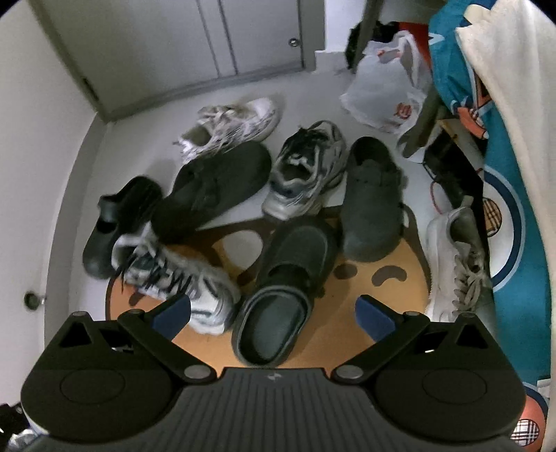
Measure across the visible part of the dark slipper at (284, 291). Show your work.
Actual size ≈ 8.8 cm
Edge pixels: (256, 278), (313, 305)
Size in the image = √((313 − 256)² + (305 − 278)²) = 63 px
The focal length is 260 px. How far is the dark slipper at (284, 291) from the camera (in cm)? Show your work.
Depth = focal length × actual size / size in the image = 260 × 8.8 / 63 = 36.3 cm
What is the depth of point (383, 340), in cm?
6.8
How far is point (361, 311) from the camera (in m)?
0.114
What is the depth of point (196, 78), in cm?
68.0
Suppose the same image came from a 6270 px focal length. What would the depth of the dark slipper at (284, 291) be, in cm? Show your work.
Depth = focal length × actual size / size in the image = 6270 × 8.8 / 63 = 875.8 cm
